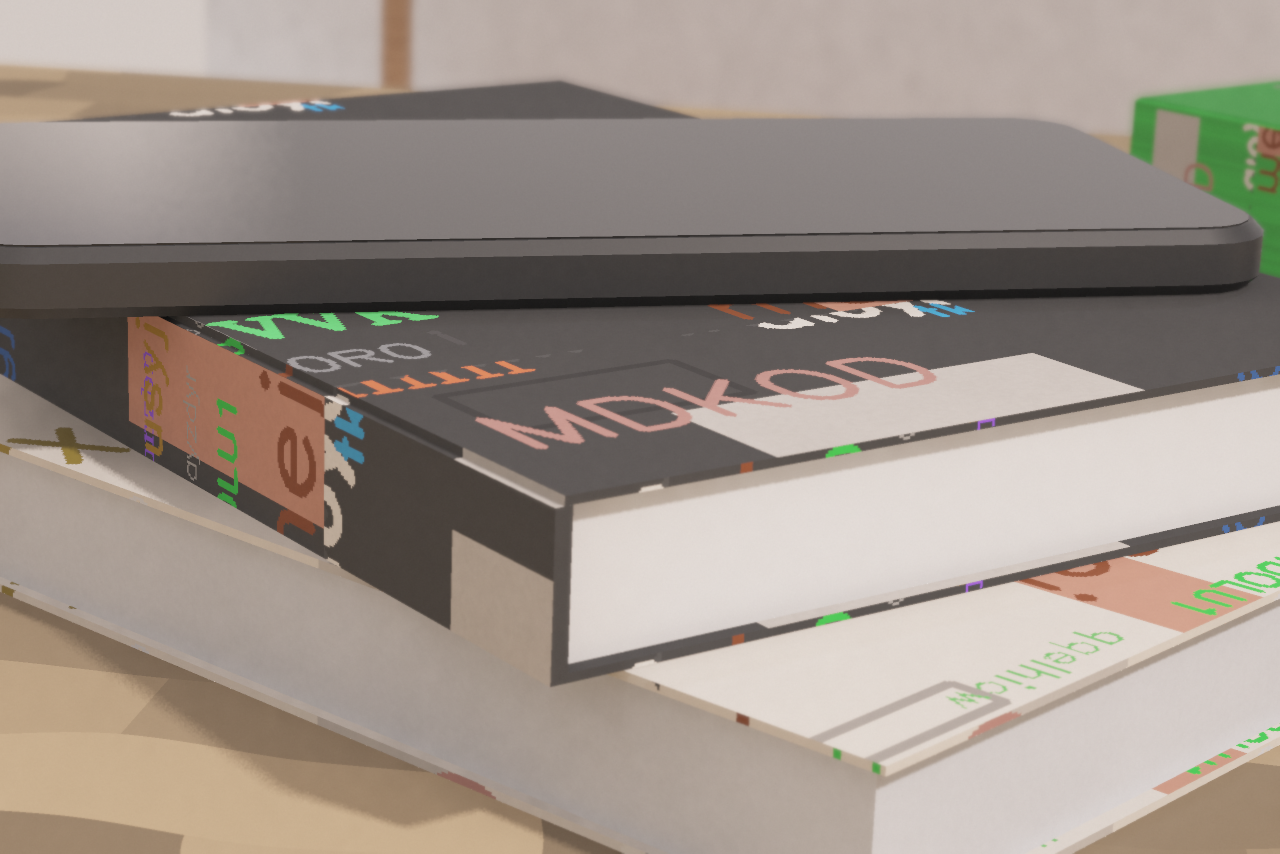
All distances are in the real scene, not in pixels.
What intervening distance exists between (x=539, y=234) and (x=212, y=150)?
0.199 ft

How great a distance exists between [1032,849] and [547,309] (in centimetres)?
8.9

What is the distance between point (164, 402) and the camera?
323 millimetres

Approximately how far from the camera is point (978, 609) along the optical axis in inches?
11.40

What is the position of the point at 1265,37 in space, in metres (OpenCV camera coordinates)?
(0.877, -0.546, 4.003)

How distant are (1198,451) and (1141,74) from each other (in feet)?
12.90

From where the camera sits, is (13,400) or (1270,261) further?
(1270,261)

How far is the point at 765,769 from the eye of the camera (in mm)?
262

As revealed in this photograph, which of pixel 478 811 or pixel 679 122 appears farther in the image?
pixel 679 122

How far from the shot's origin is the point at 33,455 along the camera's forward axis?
0.33 meters

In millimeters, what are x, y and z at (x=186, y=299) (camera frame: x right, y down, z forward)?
(-50, -14, 315)

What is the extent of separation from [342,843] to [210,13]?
5.47 m

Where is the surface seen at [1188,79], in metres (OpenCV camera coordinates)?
(0.788, -0.499, 4.102)

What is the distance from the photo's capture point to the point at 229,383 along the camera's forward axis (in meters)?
0.31

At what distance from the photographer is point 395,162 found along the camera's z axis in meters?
0.36

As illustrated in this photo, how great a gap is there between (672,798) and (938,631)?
33 mm

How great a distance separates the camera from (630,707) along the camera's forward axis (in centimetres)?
27.2

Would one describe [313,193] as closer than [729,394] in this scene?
No

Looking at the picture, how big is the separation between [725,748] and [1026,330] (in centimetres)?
8.2

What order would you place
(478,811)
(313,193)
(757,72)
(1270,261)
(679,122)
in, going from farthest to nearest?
(757,72)
(1270,261)
(679,122)
(313,193)
(478,811)

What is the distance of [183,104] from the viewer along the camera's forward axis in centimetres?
65.0

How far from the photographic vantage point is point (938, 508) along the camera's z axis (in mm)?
292

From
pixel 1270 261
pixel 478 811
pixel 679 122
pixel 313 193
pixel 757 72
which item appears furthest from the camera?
pixel 757 72
